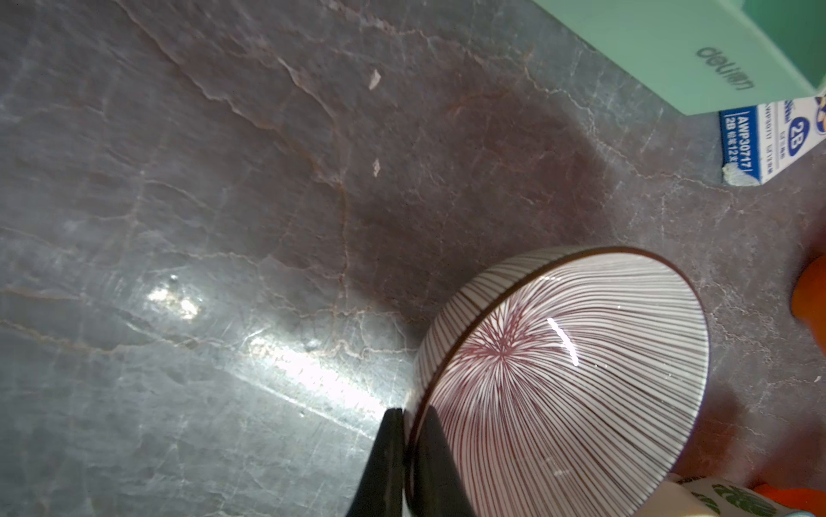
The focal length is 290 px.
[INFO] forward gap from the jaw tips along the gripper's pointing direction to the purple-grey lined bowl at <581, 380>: 0.03 metres.
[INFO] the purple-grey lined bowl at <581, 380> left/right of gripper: Right.
